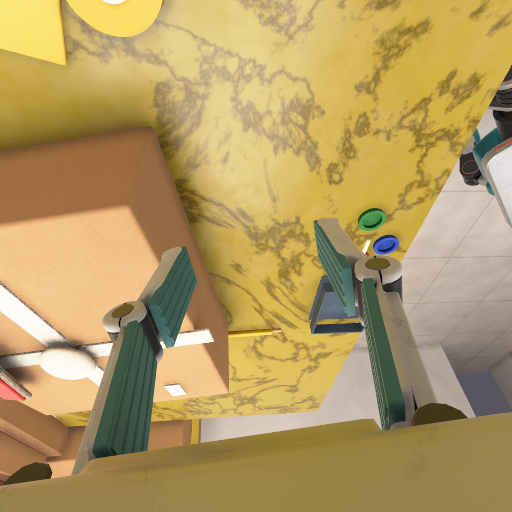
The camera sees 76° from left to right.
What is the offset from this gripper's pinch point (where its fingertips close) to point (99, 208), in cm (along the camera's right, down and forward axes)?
(-14.1, -4.8, 12.5)

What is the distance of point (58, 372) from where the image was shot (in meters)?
0.456

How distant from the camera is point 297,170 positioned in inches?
18.29

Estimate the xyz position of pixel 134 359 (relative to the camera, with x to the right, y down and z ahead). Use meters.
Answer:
(-0.040, 0.034, 0.109)

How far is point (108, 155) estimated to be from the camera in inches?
14.24

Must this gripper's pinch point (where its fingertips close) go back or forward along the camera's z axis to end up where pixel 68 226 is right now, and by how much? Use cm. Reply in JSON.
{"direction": "forward", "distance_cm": 13.3}

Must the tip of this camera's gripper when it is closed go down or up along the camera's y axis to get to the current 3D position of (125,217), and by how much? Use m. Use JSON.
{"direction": "up", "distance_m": 0.041}

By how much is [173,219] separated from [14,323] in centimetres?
24.0

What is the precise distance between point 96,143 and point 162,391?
1.475 ft

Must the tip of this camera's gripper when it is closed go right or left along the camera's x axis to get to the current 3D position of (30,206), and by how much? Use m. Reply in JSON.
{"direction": "left", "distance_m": 0.215}

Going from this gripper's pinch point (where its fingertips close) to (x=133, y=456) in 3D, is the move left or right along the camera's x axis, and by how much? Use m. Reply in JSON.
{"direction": "left", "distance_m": 0.021}

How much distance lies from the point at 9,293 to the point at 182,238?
0.208 meters

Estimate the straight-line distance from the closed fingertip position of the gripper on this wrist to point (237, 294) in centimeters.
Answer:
50.9

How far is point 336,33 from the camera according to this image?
0.344m

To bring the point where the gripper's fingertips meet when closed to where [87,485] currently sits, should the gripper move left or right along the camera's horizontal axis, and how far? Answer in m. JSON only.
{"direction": "left", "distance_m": 0.024}

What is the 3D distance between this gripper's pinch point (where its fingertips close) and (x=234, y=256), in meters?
0.418

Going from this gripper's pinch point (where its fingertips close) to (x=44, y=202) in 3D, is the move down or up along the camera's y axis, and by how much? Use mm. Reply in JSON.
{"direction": "up", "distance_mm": 57}

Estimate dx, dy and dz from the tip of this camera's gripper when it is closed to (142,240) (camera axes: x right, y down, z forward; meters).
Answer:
(-0.112, -0.021, 0.153)

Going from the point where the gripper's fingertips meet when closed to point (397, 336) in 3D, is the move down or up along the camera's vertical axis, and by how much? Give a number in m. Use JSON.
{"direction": "down", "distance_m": 0.018}

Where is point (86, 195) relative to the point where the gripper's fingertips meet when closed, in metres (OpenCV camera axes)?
(-0.161, -0.063, 0.141)
